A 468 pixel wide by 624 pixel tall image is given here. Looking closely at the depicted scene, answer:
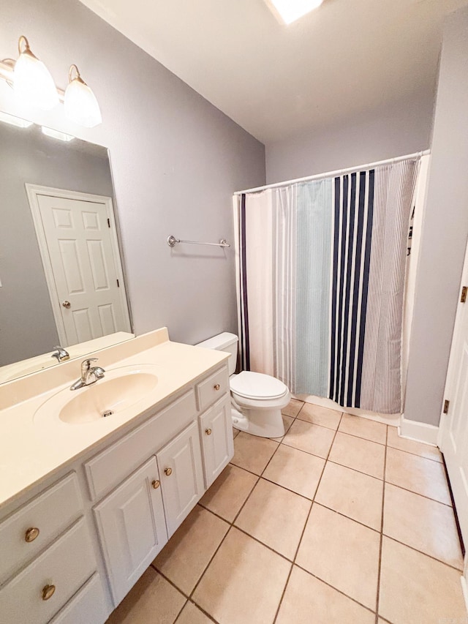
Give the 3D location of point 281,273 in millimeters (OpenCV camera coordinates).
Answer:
(381, -313, 1968)

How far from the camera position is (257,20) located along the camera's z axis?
1.16 m

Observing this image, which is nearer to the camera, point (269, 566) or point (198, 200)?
point (269, 566)

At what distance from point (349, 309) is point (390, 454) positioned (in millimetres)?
932

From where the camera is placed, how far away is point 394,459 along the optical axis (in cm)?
147

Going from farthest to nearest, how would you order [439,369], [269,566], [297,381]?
[297,381] > [439,369] > [269,566]

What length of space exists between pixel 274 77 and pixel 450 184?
1.20 metres

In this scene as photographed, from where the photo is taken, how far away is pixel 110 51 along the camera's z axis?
3.81 feet

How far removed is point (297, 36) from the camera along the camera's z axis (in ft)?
4.09

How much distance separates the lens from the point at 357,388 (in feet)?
5.85

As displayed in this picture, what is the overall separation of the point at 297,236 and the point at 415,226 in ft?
2.33

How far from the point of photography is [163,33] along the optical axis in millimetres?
1208

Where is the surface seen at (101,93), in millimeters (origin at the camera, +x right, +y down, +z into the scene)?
(-626, -1031, 1149)

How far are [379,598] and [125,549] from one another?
3.07 ft

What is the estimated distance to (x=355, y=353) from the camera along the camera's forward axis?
1.74 m

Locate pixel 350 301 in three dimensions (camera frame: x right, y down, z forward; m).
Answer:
(0.81, -0.07, 1.69)

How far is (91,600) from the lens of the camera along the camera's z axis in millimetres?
726

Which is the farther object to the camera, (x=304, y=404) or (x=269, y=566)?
(x=304, y=404)

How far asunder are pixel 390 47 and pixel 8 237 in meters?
2.10

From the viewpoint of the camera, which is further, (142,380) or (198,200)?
(198,200)

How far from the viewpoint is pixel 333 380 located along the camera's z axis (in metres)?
1.88

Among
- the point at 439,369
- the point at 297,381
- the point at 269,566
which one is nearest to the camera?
the point at 269,566

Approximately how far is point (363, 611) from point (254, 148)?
2.93 metres
